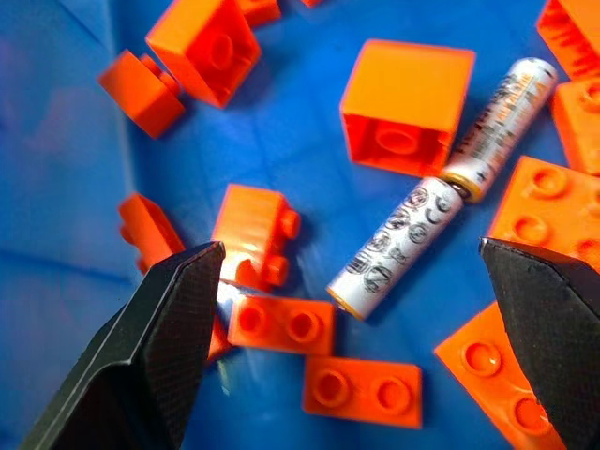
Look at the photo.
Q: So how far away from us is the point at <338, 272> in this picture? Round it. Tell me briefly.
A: Close to 12 cm.
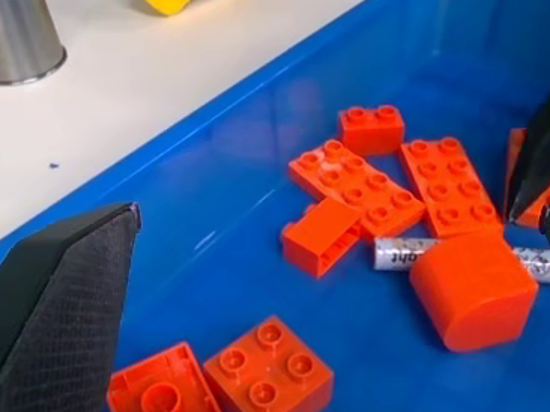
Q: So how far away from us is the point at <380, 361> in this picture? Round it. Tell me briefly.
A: Close to 22 cm.
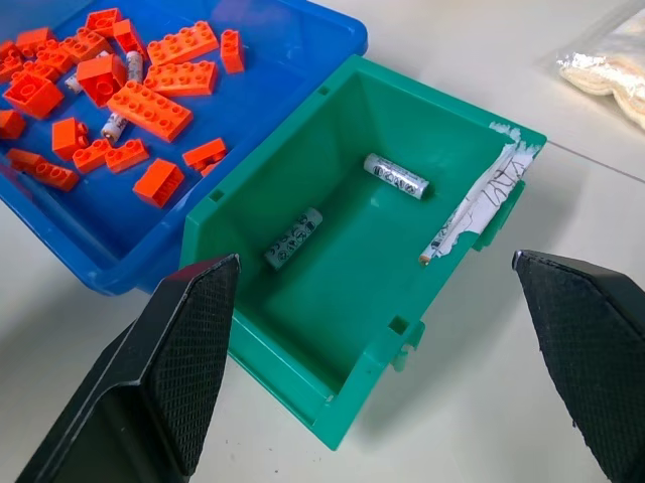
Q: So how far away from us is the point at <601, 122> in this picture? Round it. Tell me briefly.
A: Close to 30 cm.
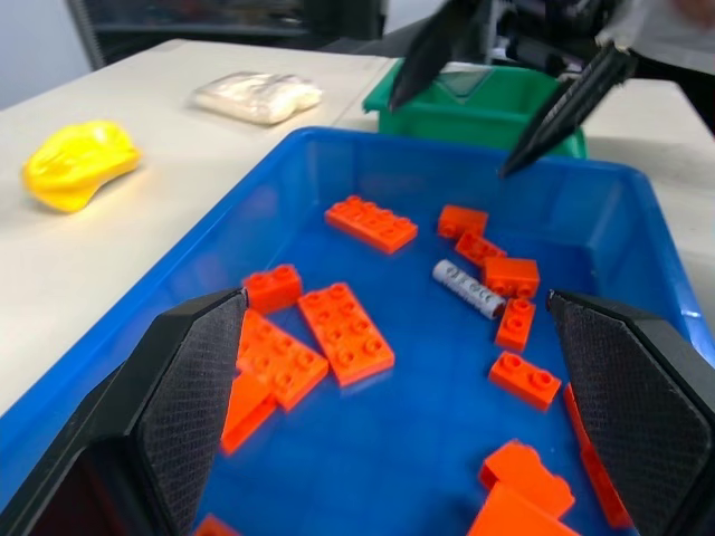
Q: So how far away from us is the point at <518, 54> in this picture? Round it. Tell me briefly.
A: Close to 25 cm.
